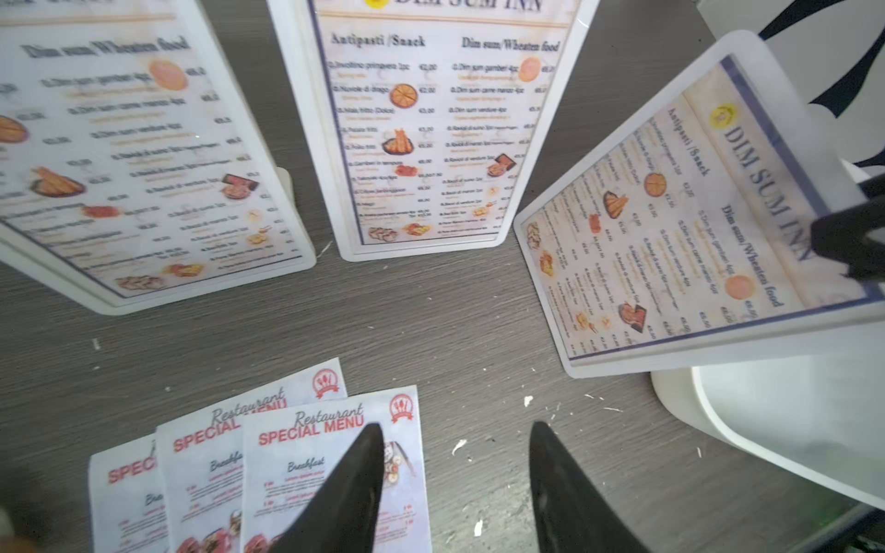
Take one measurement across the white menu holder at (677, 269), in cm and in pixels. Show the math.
True size ≈ 17.3 cm
Edge pixels: (666, 86), (718, 363)
Apparent size = √((718 - 666)² + (363 - 86)²) = 282 px
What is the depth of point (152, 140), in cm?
17.0
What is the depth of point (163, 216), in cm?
20.6
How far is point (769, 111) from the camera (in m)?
0.166
